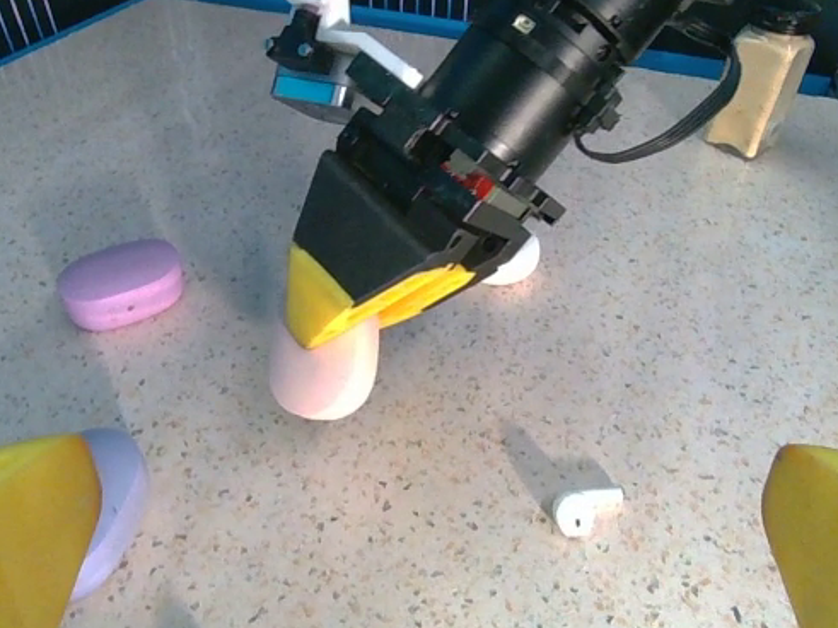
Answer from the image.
**Question:** Quick one: depth of the pink case? Use inches. Round it.
**Answer:** 13 in.

**Question:** Which of the two, the white earbud near column 577, row 509 or the lid near column 789, row 16, is further from the camera?
**Answer:** The lid.

